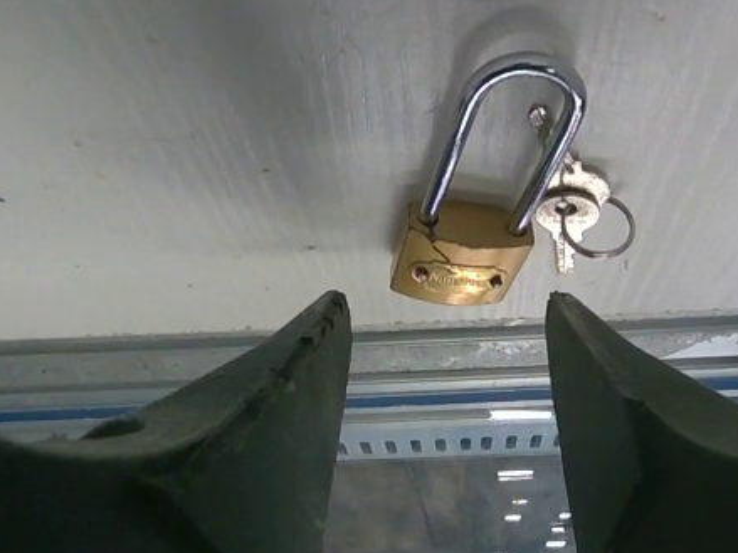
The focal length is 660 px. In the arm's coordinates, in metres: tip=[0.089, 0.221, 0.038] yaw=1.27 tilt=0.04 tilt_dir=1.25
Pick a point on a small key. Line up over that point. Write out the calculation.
Small key: at (575, 204)
Where the gripper would land: (449, 271)
Offset right in the picture ≈ 0.030 m
Offset up in the picture ≈ 0.011 m
Picture right, in the arm's axes = (cos(yaw), sin(yaw)) = (cos(1.27), sin(1.27)) = (0.296, 0.955)
Picture up, in the arm's axes = (-sin(yaw), cos(yaw)) = (-0.955, 0.296)
Move = offset right × picture right + offset up × picture up = 0.030 × (0.296, 0.955) + 0.011 × (-0.955, 0.296) = (-0.002, 0.032) m
Goal = tip + move = (0.089, 0.221) + (-0.002, 0.032) = (0.087, 0.253) m
Length of the move = √((-0.002)² + 0.032²) = 0.032 m
Lined up before moving (within 0.02 m)? 0.032 ≥ 0.02, so no
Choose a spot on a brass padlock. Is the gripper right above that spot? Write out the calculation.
Brass padlock: at (463, 254)
Where the gripper would land: (449, 271)
Offset right in the picture ≈ 0.004 m
Offset up in the picture ≈ 0.005 m
Picture right, in the arm's axes = (cos(yaw), sin(yaw)) = (cos(1.27), sin(1.27)) = (0.296, 0.955)
Picture up, in the arm's axes = (-sin(yaw), cos(yaw)) = (-0.955, 0.296)
Move = offset right × picture right + offset up × picture up = 0.004 × (0.296, 0.955) + 0.005 × (-0.955, 0.296) = (-0.004, 0.005) m
Goal = tip + move = (0.089, 0.221) + (-0.004, 0.005) = (0.085, 0.226) m
Length of the move = √((-0.004)² + 0.005²) = 0.006 m
Lined up (within 0.02 m)? 0.006 < 0.02, so yes
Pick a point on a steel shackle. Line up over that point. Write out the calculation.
Steel shackle: at (527, 64)
Where the gripper would land: (449, 271)
Offset right in the picture ≈ 0.015 m
Offset up in the picture ≈ 0.052 m
Picture right, in the arm's axes = (cos(yaw), sin(yaw)) = (cos(1.27), sin(1.27)) = (0.296, 0.955)
Picture up, in the arm's axes = (-sin(yaw), cos(yaw)) = (-0.955, 0.296)
Move = offset right × picture right + offset up × picture up = 0.015 × (0.296, 0.955) + 0.052 × (-0.955, 0.296) = (-0.045, 0.030) m
Goal = tip + move = (0.089, 0.221) + (-0.045, 0.030) = (0.044, 0.251) m
Length of the move = √((-0.045)² + 0.030²) = 0.054 m
Lined up before moving (within 0.02 m)? 0.054 ≥ 0.02, so no
